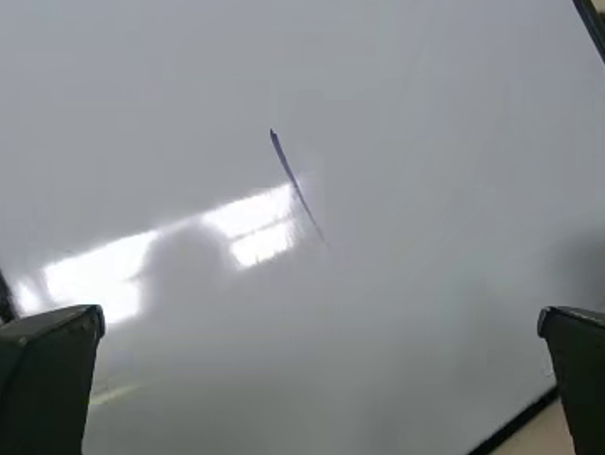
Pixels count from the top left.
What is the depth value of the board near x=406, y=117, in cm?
around 22.3 cm

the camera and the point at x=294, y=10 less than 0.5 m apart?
yes

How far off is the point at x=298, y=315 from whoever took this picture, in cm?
around 18.2 cm

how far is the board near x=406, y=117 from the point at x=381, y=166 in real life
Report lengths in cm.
around 2.2 cm

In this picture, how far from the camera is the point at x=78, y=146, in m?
around 0.168 m

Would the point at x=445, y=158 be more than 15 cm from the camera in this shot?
yes

